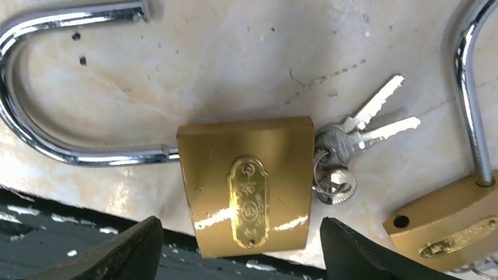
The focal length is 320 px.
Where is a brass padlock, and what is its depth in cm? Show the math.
Location: (244, 157)
Edges: (186, 192), (311, 183)
Size in pixels = sqrt((311 - 186)**2 + (192 - 183)**2) = 125 px
Actual size ~ 5.0 cm
Depth = focal length * actual size / size in pixels = 320 * 5.0 / 125 = 12.8 cm
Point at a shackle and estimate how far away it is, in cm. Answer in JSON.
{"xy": [31, 23], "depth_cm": 9.8}
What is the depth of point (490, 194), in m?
0.14
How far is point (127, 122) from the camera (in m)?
0.12
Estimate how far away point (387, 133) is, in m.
0.13
